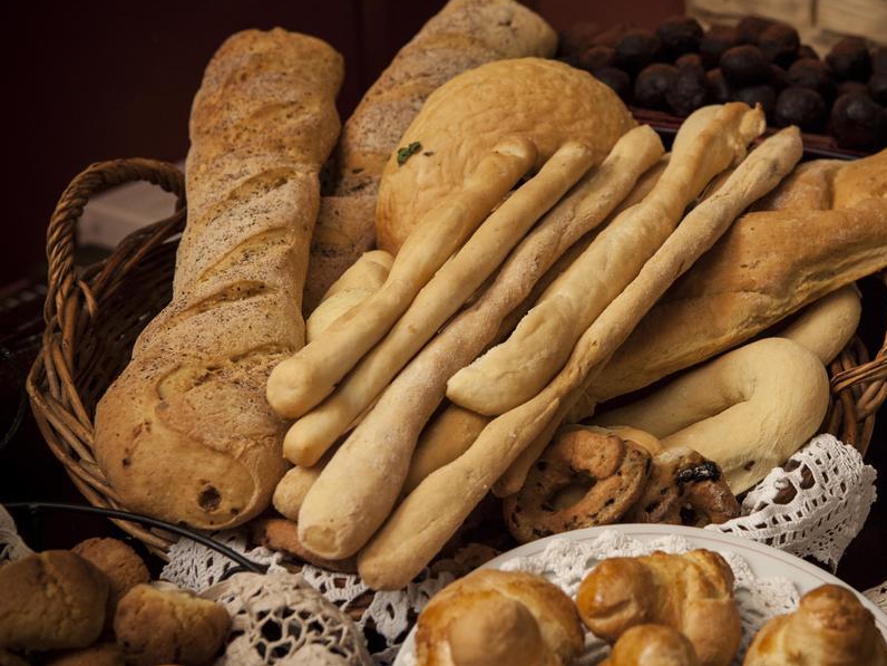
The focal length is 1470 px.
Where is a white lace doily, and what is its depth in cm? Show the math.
Position in the image: (810, 503)
Endpoints: (707, 528), (873, 469)
Span in the image = sqrt((873 - 707)^2 + (528 - 469)^2) = 176 px
Real span ≈ 8.7 cm
Distance from the camera = focal length * real span / span in the image = 1470 * 8.7 / 176 = 72.7 cm
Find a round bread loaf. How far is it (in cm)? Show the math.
Position in the image: (481, 125)
Endpoints: (377, 198), (598, 81)
Span in the image = sqrt((598 - 377)^2 + (198 - 81)^2) = 250 px
Real span ≈ 15.1 cm
Distance from the camera = focal length * real span / span in the image = 1470 * 15.1 / 250 = 88.8 cm
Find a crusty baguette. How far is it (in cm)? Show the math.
Position in the image: (228, 290)
Endpoints: (174, 520), (290, 34)
Span in the image = sqrt((290 - 174)^2 + (520 - 34)^2) = 500 px
Real span ≈ 27.0 cm
Distance from the camera = focal length * real span / span in the image = 1470 * 27.0 / 500 = 79.4 cm
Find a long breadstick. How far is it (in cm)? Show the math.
Position in the image: (563, 392)
Endpoints: (368, 584), (799, 132)
Span in the image = sqrt((799 - 368)^2 + (584 - 132)^2) = 625 px
Real span ≈ 30.3 cm
Distance from the camera = focal length * real span / span in the image = 1470 * 30.3 / 625 = 71.3 cm
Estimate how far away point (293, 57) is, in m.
1.005
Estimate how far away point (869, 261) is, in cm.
84.3
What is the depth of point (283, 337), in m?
0.771
